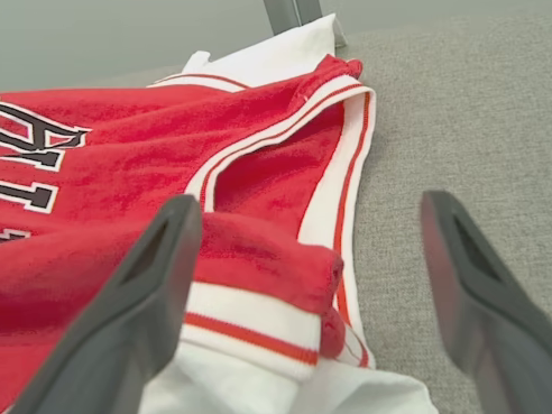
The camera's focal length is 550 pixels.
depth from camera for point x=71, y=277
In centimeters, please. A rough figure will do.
20 centimetres
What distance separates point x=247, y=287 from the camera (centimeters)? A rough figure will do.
16 centimetres
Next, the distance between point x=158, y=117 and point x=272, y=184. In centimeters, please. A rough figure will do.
8 centimetres
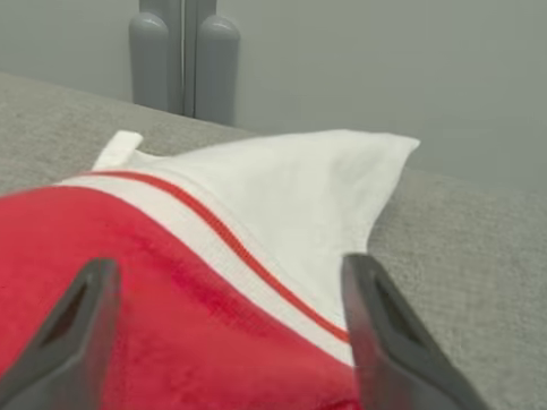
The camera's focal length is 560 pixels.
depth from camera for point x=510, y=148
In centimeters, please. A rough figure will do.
54 centimetres
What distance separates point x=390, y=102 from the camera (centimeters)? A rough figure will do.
53 centimetres
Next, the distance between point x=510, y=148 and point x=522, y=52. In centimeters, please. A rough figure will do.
10 centimetres
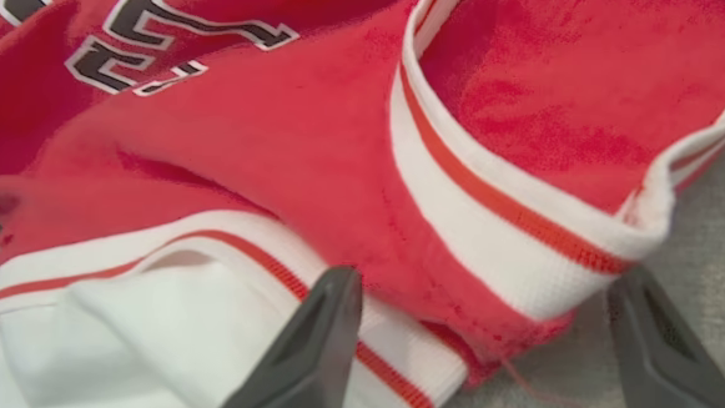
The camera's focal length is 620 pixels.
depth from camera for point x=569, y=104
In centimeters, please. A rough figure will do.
14 centimetres
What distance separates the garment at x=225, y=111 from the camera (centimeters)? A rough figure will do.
19 centimetres
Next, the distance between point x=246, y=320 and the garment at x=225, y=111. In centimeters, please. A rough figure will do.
9 centimetres
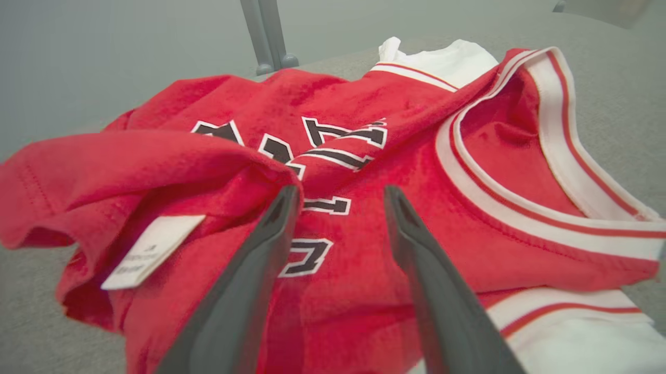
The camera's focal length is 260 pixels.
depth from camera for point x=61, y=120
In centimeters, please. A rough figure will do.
47 centimetres
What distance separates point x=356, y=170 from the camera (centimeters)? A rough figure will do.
15 centimetres
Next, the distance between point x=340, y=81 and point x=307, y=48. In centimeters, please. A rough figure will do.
44 centimetres
